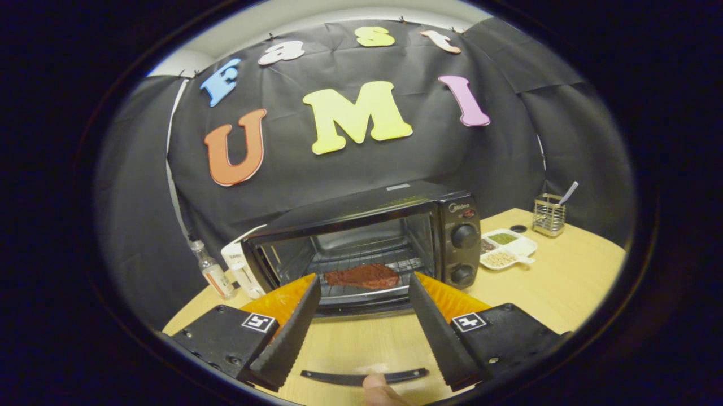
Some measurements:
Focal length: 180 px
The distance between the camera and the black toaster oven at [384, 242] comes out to 437 mm.
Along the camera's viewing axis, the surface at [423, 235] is 279 mm out.
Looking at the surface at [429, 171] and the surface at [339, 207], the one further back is the surface at [429, 171].
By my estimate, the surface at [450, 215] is 205 mm from the camera.
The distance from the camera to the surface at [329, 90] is 558 mm.
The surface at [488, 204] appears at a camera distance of 634 mm.
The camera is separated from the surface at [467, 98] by 545 mm.
